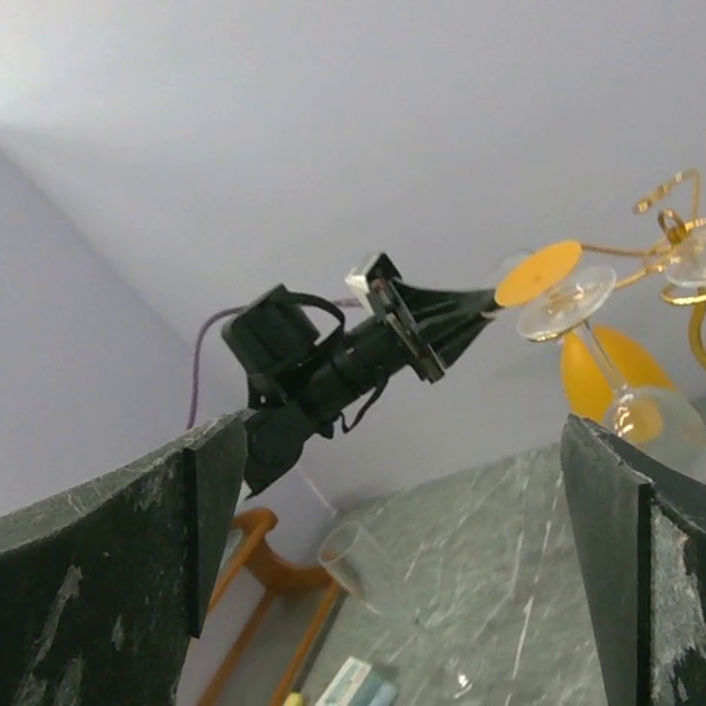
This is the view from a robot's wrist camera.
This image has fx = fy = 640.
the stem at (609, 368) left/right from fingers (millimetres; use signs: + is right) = 122
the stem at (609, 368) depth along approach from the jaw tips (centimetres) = 17
